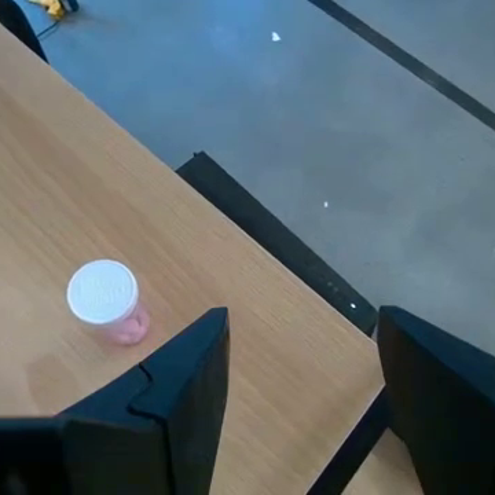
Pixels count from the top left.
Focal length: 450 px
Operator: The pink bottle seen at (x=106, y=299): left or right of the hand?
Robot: left
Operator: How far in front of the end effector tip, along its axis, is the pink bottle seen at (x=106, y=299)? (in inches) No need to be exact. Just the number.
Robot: 2
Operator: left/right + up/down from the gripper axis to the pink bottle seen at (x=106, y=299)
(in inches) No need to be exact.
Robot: left by 3, then down by 1
